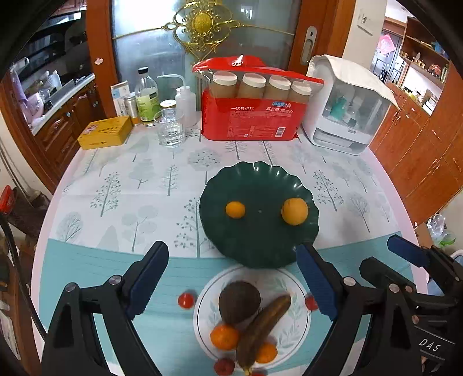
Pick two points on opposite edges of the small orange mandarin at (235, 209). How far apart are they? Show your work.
Physical size ≈ 3.7 cm
Edge pixels: (225, 209), (245, 209)
Size in pixels = 245 - 225 = 20 px
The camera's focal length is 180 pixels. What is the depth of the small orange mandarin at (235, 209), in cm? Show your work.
Depth = focal length * physical size / size in pixels = 180 * 3.7 / 20 = 33.3 cm
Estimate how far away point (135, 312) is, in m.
0.06
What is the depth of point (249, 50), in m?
0.44
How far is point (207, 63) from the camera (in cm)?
30.8
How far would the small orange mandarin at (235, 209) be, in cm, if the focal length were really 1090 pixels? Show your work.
Depth = focal length * physical size / size in pixels = 1090 * 3.7 / 20 = 201.7 cm
